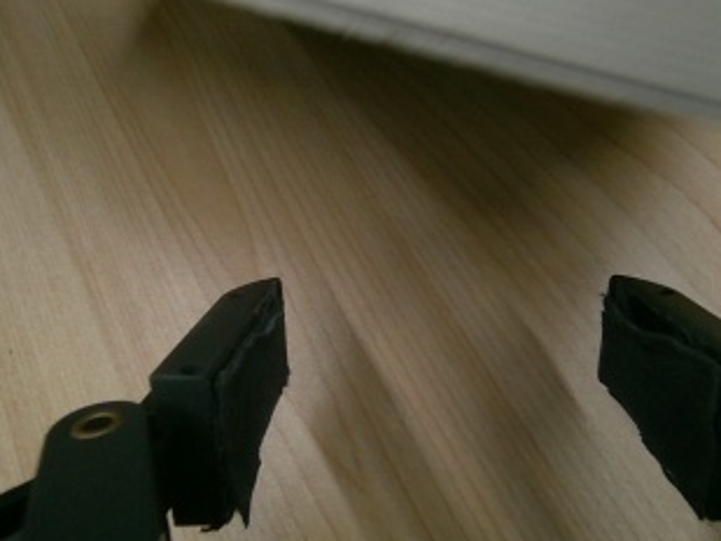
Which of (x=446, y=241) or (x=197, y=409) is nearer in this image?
(x=197, y=409)

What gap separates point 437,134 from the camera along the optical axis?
0.141 metres

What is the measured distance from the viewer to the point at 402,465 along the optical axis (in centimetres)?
11.1

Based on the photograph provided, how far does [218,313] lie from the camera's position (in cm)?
8.1

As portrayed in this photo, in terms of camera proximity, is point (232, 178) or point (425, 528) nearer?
point (425, 528)

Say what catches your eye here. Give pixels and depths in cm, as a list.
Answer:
- counter (397, 227): 13.2 cm

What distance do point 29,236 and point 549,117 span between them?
0.487 feet

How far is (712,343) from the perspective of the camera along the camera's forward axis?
66 mm

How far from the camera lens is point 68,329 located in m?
0.134

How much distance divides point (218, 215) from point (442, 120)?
0.222ft

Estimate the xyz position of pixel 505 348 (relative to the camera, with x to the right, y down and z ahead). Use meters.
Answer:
(0.034, 0.018, 0.117)

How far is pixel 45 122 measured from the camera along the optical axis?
0.532ft

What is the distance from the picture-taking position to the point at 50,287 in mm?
139

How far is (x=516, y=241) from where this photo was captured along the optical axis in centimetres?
12.7

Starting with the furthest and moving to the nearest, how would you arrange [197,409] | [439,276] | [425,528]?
[439,276] → [425,528] → [197,409]

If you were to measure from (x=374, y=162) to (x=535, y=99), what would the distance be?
0.164 ft

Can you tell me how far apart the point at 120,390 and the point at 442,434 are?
78 mm

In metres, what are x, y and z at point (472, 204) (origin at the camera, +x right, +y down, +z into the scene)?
(0.030, -0.018, 0.132)
